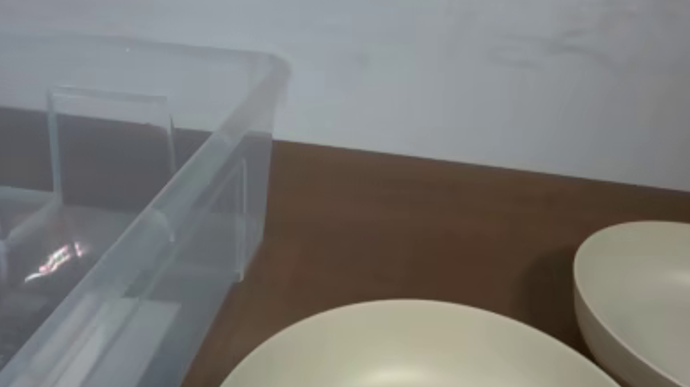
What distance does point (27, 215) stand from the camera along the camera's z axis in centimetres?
46.7

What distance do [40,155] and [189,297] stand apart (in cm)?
23.5

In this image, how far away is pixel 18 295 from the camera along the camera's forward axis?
0.381m

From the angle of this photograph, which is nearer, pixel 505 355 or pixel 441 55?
pixel 505 355

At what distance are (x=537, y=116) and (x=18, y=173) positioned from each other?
482 mm

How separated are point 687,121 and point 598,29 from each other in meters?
0.135

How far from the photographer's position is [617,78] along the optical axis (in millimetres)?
563

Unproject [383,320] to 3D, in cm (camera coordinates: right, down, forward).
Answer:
(2.2, 7.1, 32.0)

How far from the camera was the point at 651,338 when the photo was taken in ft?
1.247

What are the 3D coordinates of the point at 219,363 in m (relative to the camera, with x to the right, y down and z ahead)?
(-0.073, 0.100, 0.338)

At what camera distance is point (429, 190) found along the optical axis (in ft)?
1.841

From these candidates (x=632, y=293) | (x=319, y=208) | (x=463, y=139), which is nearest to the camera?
(x=632, y=293)

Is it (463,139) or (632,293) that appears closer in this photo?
(632,293)

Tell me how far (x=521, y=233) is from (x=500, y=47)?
194 mm

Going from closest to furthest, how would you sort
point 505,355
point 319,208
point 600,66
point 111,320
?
1. point 111,320
2. point 505,355
3. point 319,208
4. point 600,66

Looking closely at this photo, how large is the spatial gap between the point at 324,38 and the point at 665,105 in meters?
0.351

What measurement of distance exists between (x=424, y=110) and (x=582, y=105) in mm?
161

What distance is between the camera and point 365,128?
24.66 inches

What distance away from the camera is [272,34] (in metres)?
0.601

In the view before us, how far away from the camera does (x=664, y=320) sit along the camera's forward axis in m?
0.399

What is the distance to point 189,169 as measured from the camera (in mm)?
270

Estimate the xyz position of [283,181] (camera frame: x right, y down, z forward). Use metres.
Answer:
(-0.058, -0.011, 0.556)

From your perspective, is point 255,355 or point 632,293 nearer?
point 255,355
